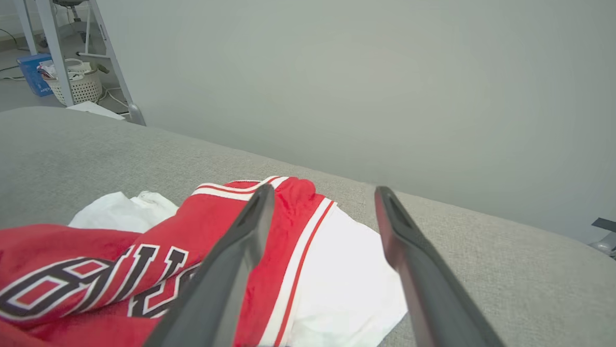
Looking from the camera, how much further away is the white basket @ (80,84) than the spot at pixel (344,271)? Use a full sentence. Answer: The depth of the white basket @ (80,84) exceeds that of the spot at pixel (344,271) by 989 mm.
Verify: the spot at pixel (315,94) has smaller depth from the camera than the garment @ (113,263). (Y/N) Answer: N
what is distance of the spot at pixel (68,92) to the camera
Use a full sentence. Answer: From where the picture was taken, the spot at pixel (68,92) is about 1046 mm away.
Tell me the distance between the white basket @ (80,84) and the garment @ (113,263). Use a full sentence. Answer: The garment @ (113,263) lies at a distance from the white basket @ (80,84) of about 1516 mm.
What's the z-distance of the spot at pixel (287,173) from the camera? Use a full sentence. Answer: The distance between the lens and the spot at pixel (287,173) is 355 mm.
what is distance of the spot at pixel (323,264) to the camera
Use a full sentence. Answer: The image puts the spot at pixel (323,264) at a depth of 231 mm.
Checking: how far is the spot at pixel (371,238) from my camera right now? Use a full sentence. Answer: The spot at pixel (371,238) is at a depth of 260 mm.
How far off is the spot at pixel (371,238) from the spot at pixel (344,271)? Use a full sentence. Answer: The spot at pixel (344,271) and the spot at pixel (371,238) are 52 mm apart.
